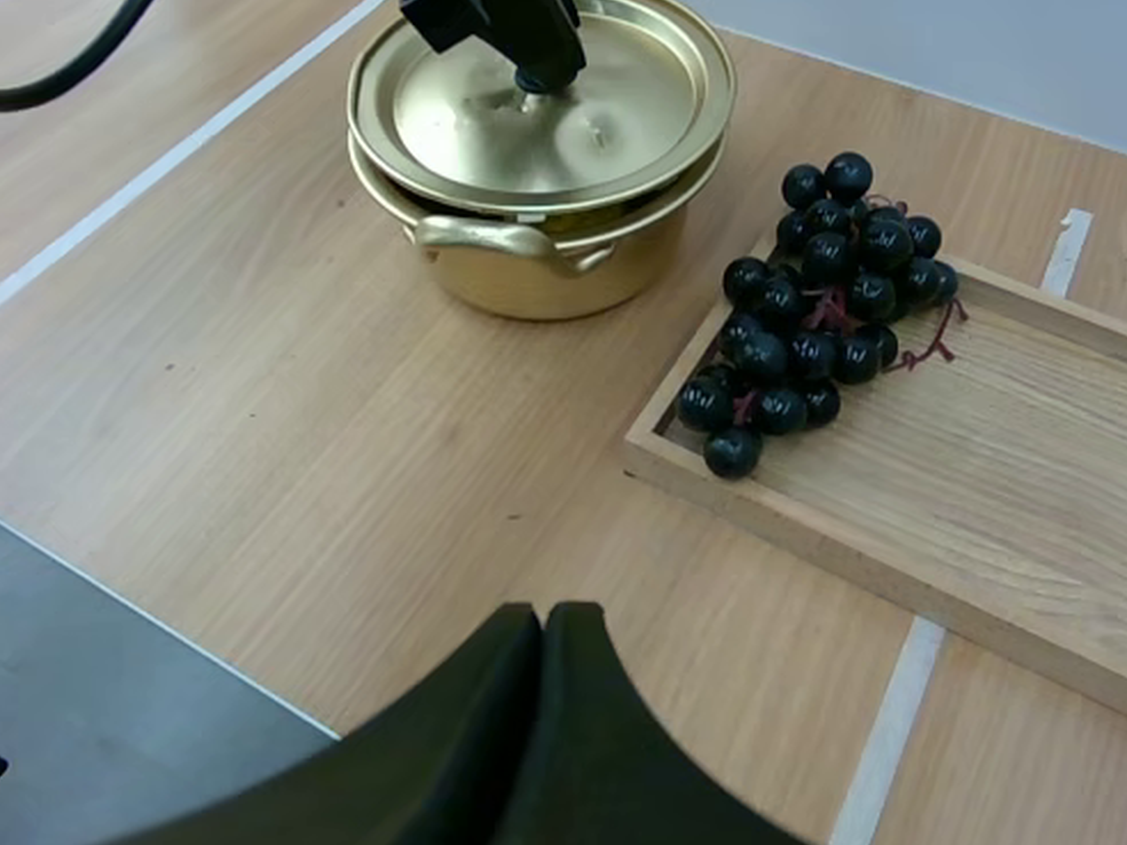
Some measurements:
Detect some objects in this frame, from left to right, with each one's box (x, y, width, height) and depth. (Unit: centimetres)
gold metal pot: [348, 135, 376, 186]; 36.4 cm
black grape bunch: [676, 151, 291, 328]; 36.7 cm

